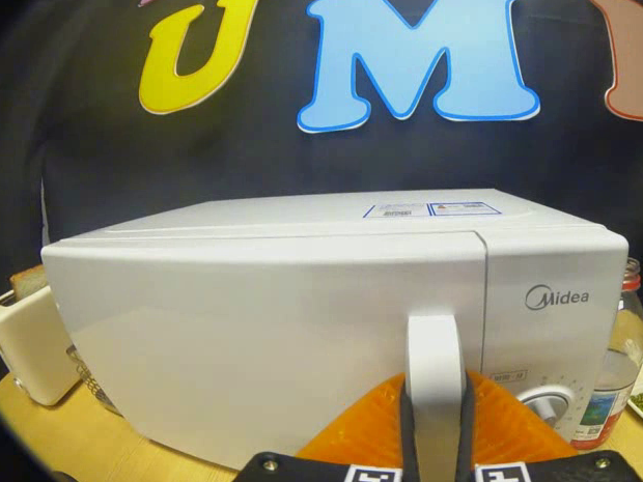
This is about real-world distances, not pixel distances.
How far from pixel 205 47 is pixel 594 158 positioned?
2.309ft

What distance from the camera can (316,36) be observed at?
45.1cm

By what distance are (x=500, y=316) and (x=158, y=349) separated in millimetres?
187

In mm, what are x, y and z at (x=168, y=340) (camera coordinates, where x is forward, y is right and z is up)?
(172, -91, -61)

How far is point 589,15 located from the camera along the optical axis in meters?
0.29

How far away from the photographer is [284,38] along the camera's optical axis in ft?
1.54

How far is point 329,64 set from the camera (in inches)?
17.76

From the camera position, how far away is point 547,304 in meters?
0.12

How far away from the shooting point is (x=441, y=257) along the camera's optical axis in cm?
12.5

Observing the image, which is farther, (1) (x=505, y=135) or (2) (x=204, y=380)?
(1) (x=505, y=135)

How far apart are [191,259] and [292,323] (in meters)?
0.06

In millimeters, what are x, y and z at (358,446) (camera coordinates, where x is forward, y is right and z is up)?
(85, 5, -70)

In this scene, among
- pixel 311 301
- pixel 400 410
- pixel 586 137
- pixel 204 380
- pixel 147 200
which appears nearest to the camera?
pixel 400 410

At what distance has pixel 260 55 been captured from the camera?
48.7cm

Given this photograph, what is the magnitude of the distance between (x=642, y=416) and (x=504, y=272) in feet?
0.93

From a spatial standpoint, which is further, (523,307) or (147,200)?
(147,200)

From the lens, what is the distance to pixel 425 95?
1.349 ft
